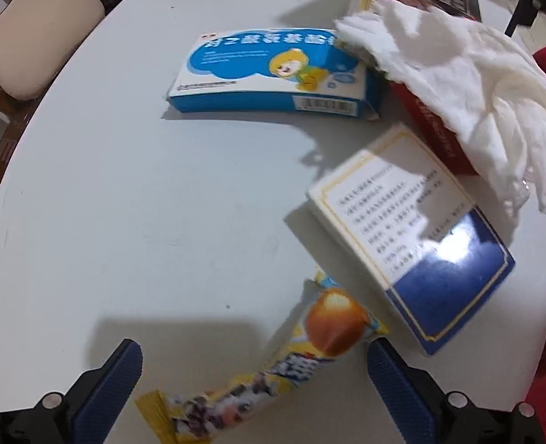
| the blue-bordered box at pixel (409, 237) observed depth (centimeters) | 9.1 |
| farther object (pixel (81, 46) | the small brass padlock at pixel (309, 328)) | can't see any small brass padlock |
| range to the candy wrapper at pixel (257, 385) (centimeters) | 8.6 |
